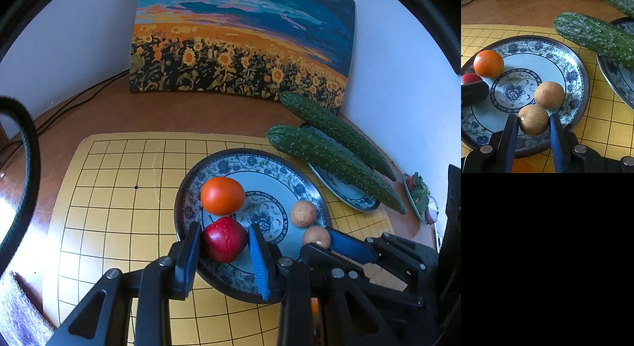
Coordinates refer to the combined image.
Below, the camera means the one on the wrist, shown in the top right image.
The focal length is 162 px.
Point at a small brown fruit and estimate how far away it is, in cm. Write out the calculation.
Pixel: (533, 120)
Edges: (519, 122), (548, 117)
Span in pixels = sqrt((548 - 519)^2 + (122 - 117)^2) = 29 px
Physical span: about 2.1 cm
Depth = focal length * physical span / span in pixels = 162 * 2.1 / 29 = 11.7 cm
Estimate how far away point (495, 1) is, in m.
0.35
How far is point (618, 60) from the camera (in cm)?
13.3
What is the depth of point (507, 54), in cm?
20.3
